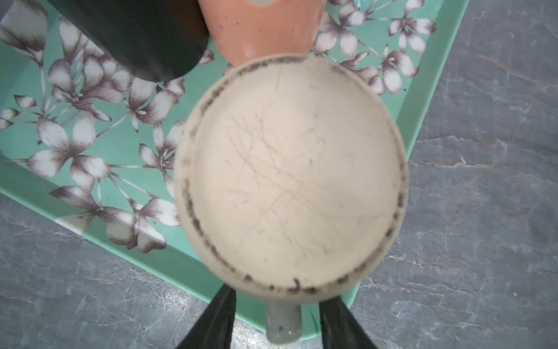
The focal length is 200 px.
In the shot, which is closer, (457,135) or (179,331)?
(179,331)

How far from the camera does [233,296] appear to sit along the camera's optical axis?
8.7 centimetres

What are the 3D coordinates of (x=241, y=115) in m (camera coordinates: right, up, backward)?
(-0.011, 0.018, -0.061)

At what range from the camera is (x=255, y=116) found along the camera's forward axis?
2.40 inches

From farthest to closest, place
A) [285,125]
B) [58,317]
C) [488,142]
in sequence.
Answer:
[488,142]
[58,317]
[285,125]

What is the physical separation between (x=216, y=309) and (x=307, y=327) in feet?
0.29

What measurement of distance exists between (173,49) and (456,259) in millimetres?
260

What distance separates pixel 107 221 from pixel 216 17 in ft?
0.49

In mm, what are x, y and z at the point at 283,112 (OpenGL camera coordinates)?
(2, 19, -61)

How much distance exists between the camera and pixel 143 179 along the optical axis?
148 millimetres

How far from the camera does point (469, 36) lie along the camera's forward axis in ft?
0.58

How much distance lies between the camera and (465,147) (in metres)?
0.17

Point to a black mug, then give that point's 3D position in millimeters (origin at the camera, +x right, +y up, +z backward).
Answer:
(136,36), at (-83, 77, -115)

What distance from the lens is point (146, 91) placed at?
0.507 ft

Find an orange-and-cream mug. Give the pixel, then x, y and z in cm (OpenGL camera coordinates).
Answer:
(259, 27), at (-1.0, 8.1, -11.3)

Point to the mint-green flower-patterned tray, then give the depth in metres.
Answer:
[90, 169], 0.147 metres

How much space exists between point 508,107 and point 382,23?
0.13 meters

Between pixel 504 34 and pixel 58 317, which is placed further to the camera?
pixel 504 34

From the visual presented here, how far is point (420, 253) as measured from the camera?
0.511ft

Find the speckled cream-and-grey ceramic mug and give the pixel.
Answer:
[290, 175]

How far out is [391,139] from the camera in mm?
59
